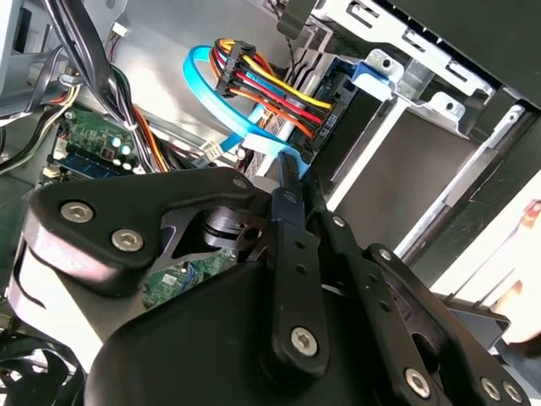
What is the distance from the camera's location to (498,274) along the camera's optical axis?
0.395 m

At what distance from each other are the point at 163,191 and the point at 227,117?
0.073 meters

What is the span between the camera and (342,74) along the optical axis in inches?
5.94

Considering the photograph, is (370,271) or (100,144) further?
(100,144)

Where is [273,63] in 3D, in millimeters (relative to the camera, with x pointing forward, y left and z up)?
(284, -3, 118)

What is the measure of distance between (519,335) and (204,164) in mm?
584

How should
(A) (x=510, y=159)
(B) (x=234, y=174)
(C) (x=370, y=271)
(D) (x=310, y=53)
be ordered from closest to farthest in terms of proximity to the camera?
(C) (x=370, y=271) < (B) (x=234, y=174) < (A) (x=510, y=159) < (D) (x=310, y=53)

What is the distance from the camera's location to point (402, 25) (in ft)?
0.407

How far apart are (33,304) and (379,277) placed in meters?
0.088

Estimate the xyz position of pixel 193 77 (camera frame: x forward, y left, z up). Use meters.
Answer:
(0.153, 0.035, 0.057)

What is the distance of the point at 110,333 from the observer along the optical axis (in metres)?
0.063

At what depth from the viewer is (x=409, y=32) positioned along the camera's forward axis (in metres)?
0.125

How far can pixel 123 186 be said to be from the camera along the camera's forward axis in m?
0.085

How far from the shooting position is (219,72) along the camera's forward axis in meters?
0.153

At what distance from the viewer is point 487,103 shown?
13.9cm

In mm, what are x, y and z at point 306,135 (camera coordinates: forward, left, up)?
(155, -17, 30)

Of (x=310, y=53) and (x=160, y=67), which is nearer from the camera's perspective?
(x=310, y=53)

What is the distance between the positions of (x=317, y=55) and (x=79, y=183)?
0.151 m

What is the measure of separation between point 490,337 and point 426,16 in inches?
17.92

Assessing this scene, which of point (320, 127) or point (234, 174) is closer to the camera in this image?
point (234, 174)

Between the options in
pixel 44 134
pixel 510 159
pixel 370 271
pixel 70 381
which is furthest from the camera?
pixel 70 381

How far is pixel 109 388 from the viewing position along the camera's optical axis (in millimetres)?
51

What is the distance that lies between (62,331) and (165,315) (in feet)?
0.081
